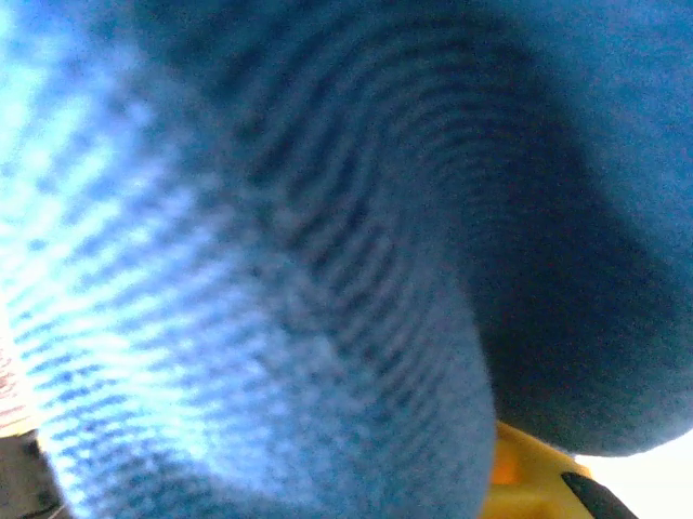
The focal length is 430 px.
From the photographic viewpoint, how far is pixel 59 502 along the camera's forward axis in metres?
0.401
